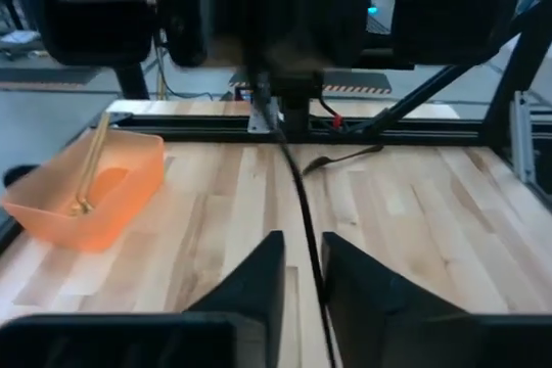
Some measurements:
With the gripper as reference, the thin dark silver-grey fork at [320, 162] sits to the right.
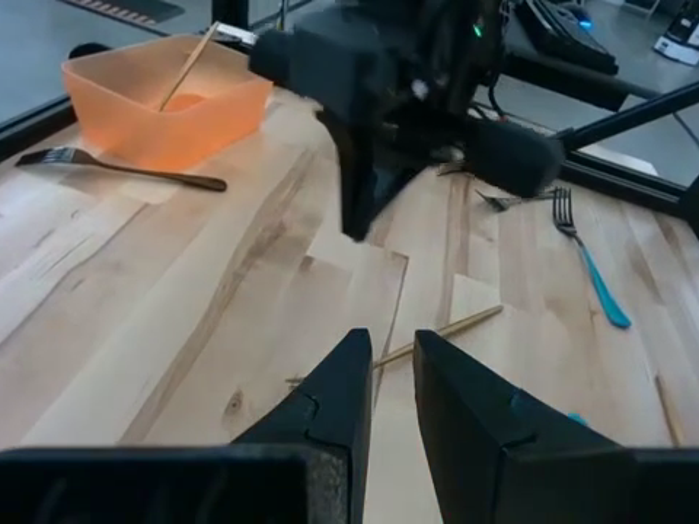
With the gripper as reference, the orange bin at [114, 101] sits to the left.
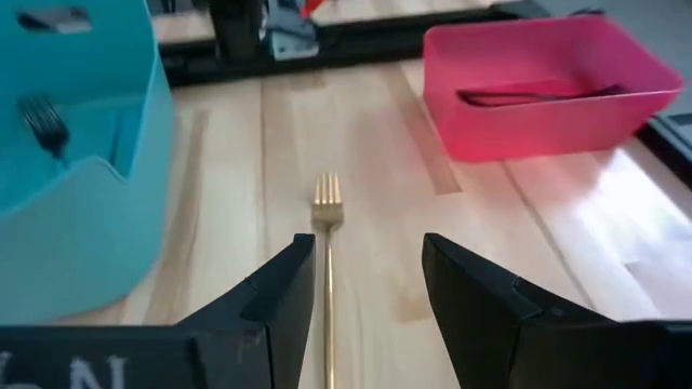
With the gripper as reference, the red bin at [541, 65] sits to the right.
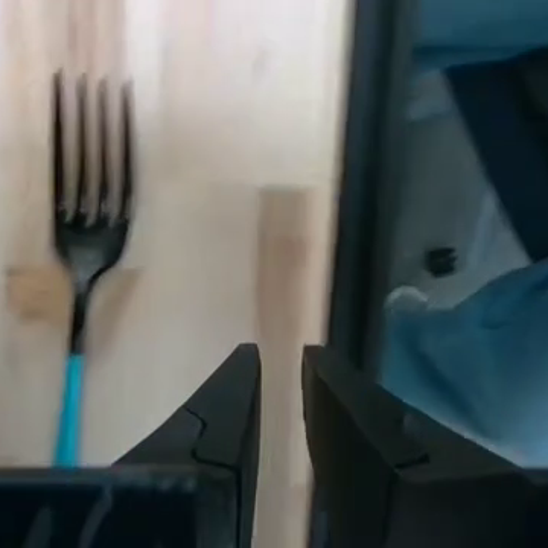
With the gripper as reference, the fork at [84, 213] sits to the left.
